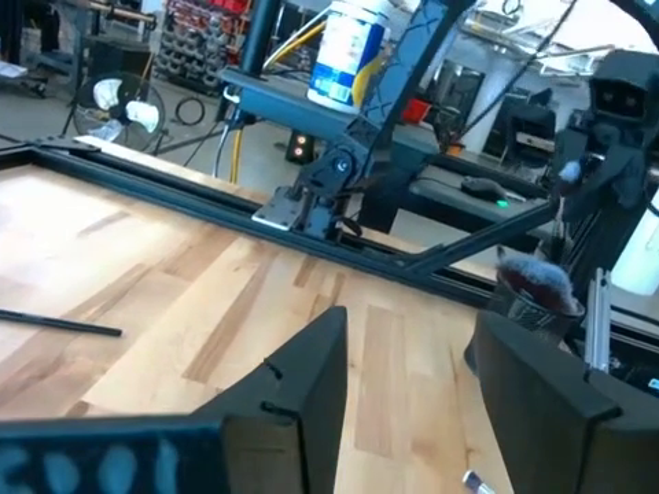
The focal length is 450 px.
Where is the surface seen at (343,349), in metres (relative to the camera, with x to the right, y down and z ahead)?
(0.003, 0.021, 0.093)

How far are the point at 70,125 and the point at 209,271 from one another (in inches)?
123.98

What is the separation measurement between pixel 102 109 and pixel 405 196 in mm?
2737

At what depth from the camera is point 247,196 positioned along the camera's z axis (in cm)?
68.7

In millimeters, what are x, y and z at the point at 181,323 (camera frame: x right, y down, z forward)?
(-121, 63, 382)

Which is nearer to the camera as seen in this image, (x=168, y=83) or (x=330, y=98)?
(x=330, y=98)

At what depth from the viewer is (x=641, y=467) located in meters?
0.047

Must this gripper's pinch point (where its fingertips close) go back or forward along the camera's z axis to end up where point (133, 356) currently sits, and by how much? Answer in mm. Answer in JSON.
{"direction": "forward", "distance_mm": 225}

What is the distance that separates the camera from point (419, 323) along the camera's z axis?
1.630ft

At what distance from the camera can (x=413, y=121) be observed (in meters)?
1.141

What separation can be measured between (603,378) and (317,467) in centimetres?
4.9

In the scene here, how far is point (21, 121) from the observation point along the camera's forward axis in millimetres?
3188

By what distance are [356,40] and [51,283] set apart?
2.109ft

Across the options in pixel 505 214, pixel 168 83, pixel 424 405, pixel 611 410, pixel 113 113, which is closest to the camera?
pixel 611 410

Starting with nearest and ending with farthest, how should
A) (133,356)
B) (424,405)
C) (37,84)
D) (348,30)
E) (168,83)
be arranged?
1. (133,356)
2. (424,405)
3. (348,30)
4. (37,84)
5. (168,83)

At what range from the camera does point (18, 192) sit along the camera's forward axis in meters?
0.508

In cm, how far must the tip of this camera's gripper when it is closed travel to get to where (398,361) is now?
32.5

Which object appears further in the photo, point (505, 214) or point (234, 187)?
point (505, 214)

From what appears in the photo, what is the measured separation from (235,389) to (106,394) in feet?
0.887

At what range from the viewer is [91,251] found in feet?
1.457

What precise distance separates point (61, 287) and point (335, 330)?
0.363m

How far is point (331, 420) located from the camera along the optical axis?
3.31 inches

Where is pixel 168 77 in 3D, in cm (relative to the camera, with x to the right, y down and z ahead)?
(-163.4, -173.6, 474.4)

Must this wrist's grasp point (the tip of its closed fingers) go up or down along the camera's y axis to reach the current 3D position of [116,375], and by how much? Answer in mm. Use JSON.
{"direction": "down", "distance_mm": 66}

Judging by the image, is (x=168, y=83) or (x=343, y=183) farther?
(x=168, y=83)

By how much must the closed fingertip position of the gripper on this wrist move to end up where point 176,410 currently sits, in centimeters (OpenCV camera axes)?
(-12.0, 8.6, 19.0)

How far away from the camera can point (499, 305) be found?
42.3 centimetres
